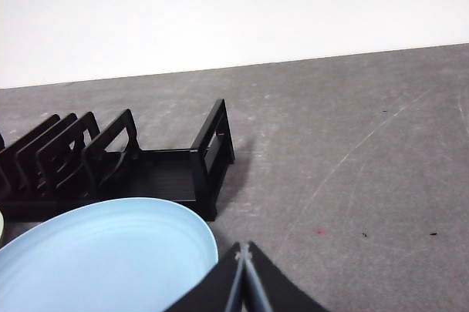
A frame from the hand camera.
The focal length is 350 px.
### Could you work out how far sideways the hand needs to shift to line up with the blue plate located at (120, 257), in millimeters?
111 millimeters to the left.

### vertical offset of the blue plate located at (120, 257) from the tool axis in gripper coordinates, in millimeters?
103 millimeters down.

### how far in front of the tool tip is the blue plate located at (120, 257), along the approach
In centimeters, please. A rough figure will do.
Roughly 16 centimeters.

